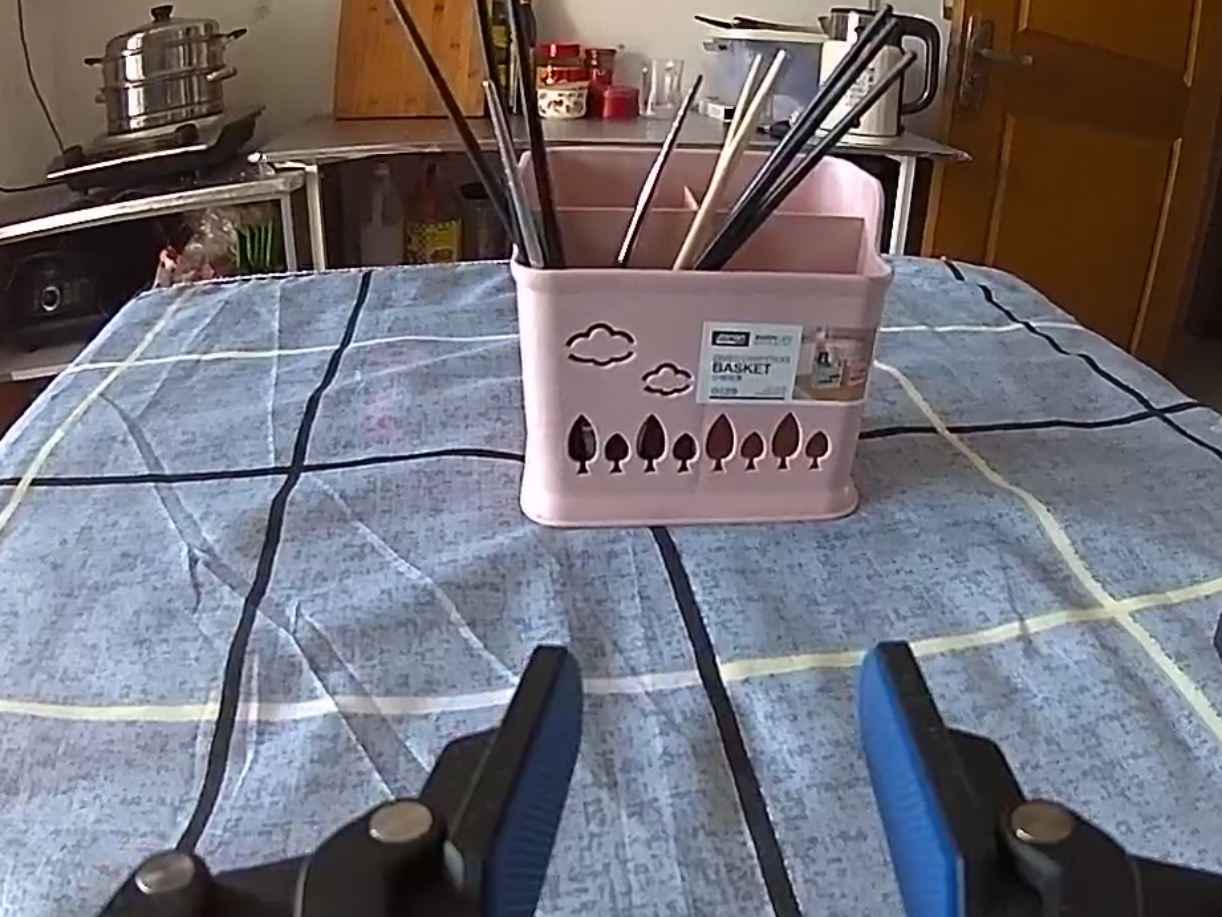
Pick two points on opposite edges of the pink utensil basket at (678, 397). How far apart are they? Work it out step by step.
True size ~ 13.9 cm
Edge pixels: (520, 336), (875, 336)
Apparent size = 875 - 520 = 355 px
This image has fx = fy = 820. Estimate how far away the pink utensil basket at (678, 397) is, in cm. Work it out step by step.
Distance from the camera = focal length * true size / apparent size = 820 * 13.9 / 355 = 32.1 cm
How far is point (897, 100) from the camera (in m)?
1.307
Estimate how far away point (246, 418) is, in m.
0.384
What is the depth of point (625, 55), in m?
1.554
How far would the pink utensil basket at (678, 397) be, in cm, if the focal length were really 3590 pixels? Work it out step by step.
Distance from the camera = focal length * true size / apparent size = 3590 * 13.9 / 355 = 140.6 cm
